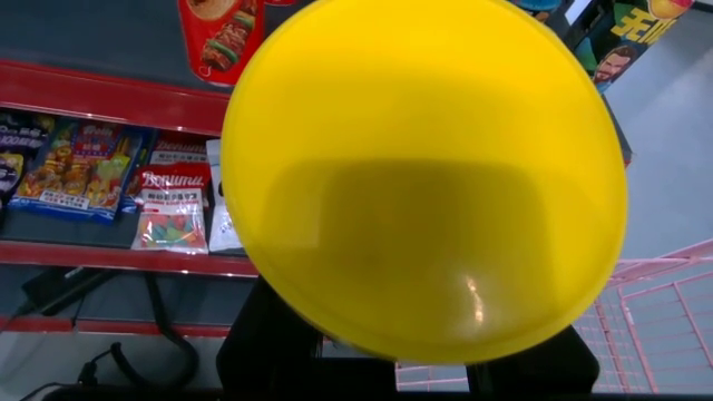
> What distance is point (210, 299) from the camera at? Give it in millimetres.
Close to 1009 millimetres.
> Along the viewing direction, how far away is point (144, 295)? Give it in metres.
About 0.972 metres.
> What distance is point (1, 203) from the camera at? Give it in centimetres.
The camera is 62.4 centimetres from point (1, 203).
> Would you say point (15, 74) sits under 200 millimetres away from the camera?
No.
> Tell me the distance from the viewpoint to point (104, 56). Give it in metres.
It's roughly 0.320 metres from the lens.
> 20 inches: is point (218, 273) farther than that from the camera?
Yes.
